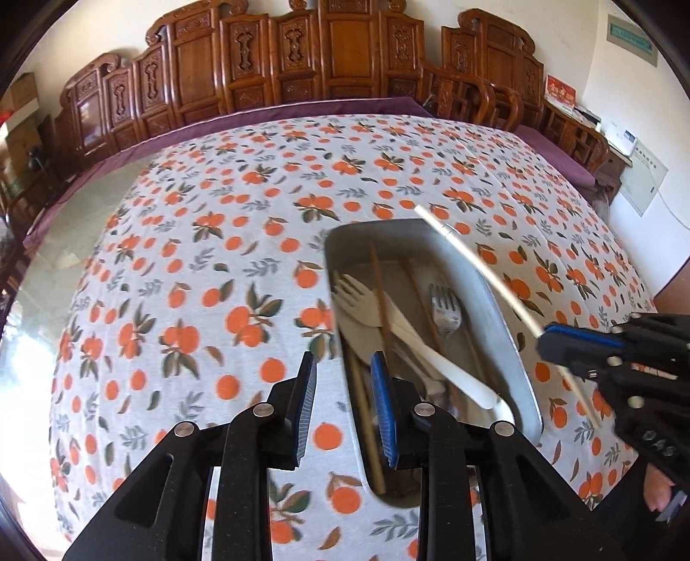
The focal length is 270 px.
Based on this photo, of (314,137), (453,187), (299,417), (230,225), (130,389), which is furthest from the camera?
(314,137)

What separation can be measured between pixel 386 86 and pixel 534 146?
702mm

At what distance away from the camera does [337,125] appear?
0.478 meters

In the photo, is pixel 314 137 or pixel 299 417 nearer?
pixel 299 417

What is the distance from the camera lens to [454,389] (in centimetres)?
17.7

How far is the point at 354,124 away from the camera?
485 millimetres

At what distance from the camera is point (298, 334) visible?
0.219m

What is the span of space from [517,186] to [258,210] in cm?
43.4

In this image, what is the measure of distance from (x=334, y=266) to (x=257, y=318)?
0.271ft

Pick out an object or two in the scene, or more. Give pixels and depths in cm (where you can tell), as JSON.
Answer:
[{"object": "light wooden chopstick", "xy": [479, 263]}, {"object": "white plastic utensil", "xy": [453, 371], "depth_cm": 17.0}, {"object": "metal fork", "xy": [446, 309], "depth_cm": 21.3}, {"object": "metal tray", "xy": [509, 337], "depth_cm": 15.9}, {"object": "tablecloth", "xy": [207, 268], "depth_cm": 25.8}, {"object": "pale fork", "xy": [358, 289], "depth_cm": 20.2}]

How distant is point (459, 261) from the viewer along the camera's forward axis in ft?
0.725

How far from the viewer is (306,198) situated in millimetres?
323

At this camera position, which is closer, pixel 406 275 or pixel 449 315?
pixel 449 315

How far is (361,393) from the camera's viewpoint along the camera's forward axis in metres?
0.178

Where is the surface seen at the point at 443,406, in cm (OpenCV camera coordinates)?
(7.2, 8.3, 17.2)

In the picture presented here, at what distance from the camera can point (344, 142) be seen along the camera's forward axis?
426mm

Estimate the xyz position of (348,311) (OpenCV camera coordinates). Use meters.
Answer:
(0.003, 0.013, 0.200)

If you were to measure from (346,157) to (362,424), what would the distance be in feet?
1.252
